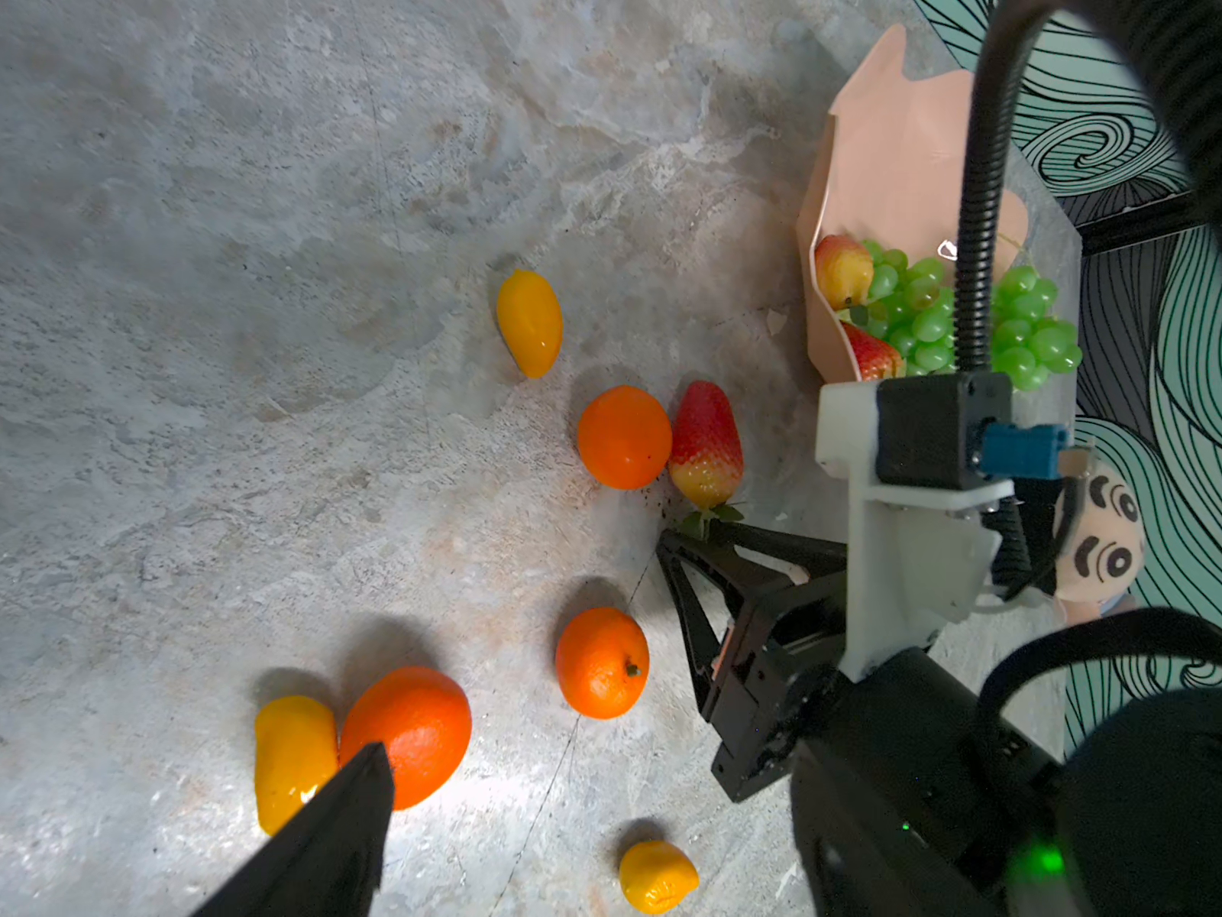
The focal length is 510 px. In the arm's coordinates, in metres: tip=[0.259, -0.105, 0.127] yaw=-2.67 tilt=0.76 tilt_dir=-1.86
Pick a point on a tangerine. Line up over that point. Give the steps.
Tangerine: at (412, 714)
Spot straight below the gripper: (419, 626)
Offset right in the picture ≈ -0.009 m
Offset up in the picture ≈ -0.020 m
Picture right, in the arm's axes = (cos(yaw), sin(yaw)) = (cos(-2.67), sin(-2.67)) = (-0.891, -0.454)
Picture up, in the arm's axes = (-sin(yaw), cos(yaw)) = (0.454, -0.891)
Move = offset right · picture right + offset up · picture up = -0.009 · (-0.891, -0.454) + (-0.020) · (0.454, -0.891) = (-0.001, 0.022) m
Goal = tip + move = (0.259, -0.105) + (-0.001, 0.022) = (0.258, -0.083) m
Distance to move = √((-0.001)² + 0.022²) = 0.022 m
Already lined up (within 0.02 m)? 0.022 ≥ 0.02, so no
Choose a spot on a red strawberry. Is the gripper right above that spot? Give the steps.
Red strawberry: at (707, 466)
Spot straight below the gripper: (419, 626)
Offset right in the picture ≈ 0.122 m
Offset up in the picture ≈ 0.059 m
Picture right, in the arm's axes = (cos(yaw), sin(yaw)) = (cos(-2.67), sin(-2.67)) = (-0.891, -0.454)
Picture up, in the arm's axes = (-sin(yaw), cos(yaw)) = (0.454, -0.891)
Move = offset right · picture right + offset up · picture up = 0.122 · (-0.891, -0.454) + 0.059 · (0.454, -0.891) = (-0.082, -0.108) m
Goal = tip + move = (0.259, -0.105) + (-0.082, -0.108) = (0.177, -0.213) m
Distance to move = √((-0.082)² + (-0.108)²) = 0.136 m
Lined up (within 0.02 m)? 0.136 ≥ 0.02, so no
